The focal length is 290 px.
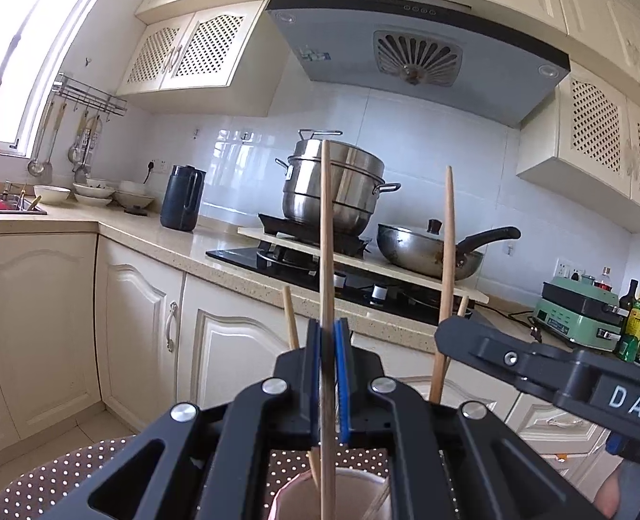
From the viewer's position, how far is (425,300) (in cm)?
73.5

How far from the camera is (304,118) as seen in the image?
3.755ft

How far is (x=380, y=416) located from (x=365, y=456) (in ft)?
0.937

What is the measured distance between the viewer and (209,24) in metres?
0.880

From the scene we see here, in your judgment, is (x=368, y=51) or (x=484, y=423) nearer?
(x=484, y=423)

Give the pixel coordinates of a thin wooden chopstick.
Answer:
(325, 231)

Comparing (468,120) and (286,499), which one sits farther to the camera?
(468,120)

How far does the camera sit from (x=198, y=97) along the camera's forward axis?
101.9 cm

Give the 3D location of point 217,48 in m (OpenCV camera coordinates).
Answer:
(-0.404, -0.818, 0.873)

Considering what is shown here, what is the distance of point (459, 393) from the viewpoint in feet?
1.691

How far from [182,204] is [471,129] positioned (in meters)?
1.137

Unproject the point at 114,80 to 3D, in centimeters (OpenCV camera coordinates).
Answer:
(-102.1, -87.8, 97.3)

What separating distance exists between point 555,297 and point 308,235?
815 mm

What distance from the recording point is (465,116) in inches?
38.44

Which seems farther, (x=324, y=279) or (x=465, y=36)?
(x=465, y=36)

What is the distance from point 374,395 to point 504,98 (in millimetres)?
1110

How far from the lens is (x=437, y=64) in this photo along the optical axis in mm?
751

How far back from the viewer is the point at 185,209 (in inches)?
37.41
